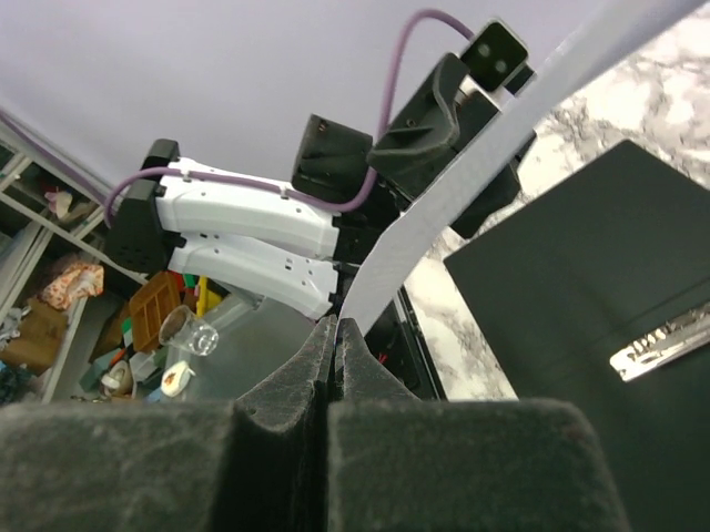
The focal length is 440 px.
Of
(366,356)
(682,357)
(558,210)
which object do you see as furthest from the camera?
(558,210)

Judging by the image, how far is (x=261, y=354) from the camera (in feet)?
2.71

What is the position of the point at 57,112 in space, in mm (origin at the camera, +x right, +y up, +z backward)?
(-441, 229, -628)

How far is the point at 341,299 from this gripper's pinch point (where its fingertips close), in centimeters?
40.2

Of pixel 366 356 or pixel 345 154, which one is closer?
pixel 366 356

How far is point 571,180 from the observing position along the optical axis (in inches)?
24.27

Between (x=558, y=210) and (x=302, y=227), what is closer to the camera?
(x=302, y=227)

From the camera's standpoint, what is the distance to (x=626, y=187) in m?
0.56

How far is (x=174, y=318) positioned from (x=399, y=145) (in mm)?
749

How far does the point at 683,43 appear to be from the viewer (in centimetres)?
63.1

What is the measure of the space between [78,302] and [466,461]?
276.6cm

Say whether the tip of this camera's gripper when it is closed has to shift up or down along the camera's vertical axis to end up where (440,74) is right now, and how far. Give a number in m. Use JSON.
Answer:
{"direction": "up", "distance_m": 0.152}

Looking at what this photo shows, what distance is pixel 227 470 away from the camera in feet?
0.12

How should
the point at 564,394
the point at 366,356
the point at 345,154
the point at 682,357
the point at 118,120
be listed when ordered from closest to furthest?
the point at 366,356
the point at 345,154
the point at 682,357
the point at 564,394
the point at 118,120

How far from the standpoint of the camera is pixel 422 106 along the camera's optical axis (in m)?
0.30

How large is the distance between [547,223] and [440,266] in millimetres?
165

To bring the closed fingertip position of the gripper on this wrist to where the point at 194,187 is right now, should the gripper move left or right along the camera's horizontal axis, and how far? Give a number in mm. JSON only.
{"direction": "left", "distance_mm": 157}

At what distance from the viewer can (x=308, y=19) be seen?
611 millimetres

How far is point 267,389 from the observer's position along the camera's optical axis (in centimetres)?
8.4

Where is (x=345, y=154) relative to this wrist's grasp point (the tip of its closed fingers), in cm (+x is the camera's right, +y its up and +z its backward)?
(-0.5, 11.8, -22.5)

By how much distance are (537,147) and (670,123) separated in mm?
176

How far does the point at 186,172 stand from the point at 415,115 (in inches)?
9.82

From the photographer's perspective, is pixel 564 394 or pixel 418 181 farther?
pixel 564 394

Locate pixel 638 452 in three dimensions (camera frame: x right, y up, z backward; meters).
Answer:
(0.262, -0.172, -0.402)

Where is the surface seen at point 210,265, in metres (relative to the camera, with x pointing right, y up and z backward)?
(-0.169, 0.004, -0.495)

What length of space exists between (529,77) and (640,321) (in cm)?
29.5

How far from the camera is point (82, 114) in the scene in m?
0.64
